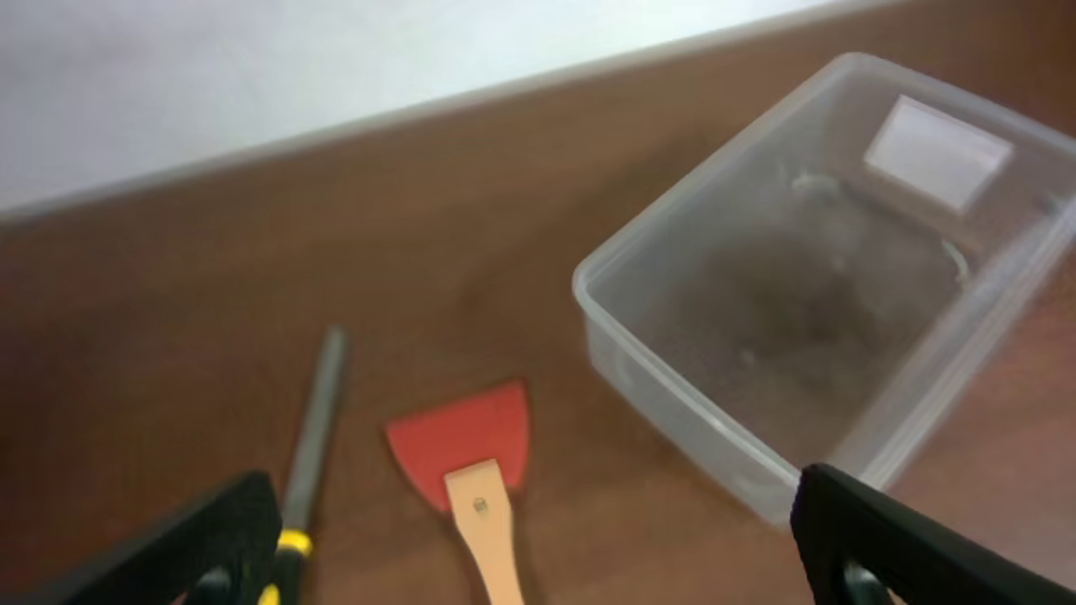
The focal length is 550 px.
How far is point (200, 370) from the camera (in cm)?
41.6
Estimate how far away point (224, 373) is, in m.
0.413
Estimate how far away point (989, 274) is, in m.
0.413
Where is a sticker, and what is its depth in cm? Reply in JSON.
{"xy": [932, 152], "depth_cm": 42.0}
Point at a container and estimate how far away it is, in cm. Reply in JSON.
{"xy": [804, 296], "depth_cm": 41.6}
